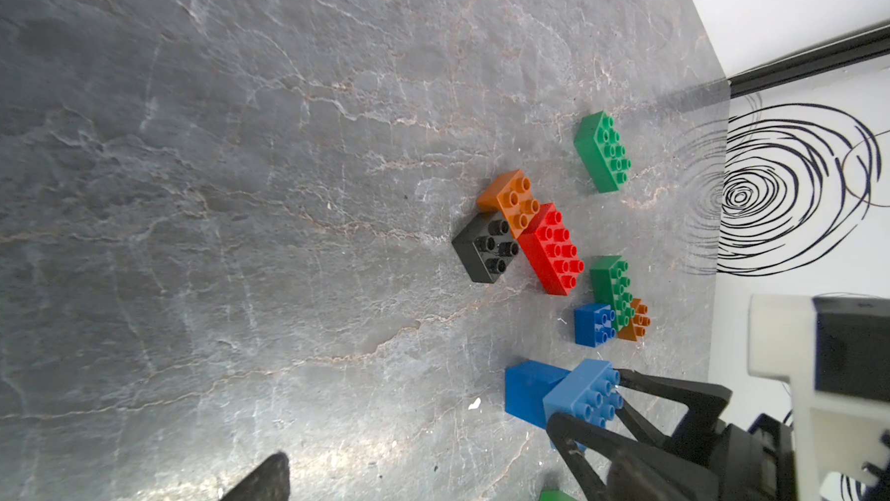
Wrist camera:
Please report the distance between the fingertips and the orange brick at column 507, row 197.

~15.5 centimeters

Does aligning the hand with the blue brick at column 596, row 315 involve moving right?

yes

How much farther forward along the approach axis is the blue brick at column 596, row 315 than the fingertips?

~19.0 centimeters

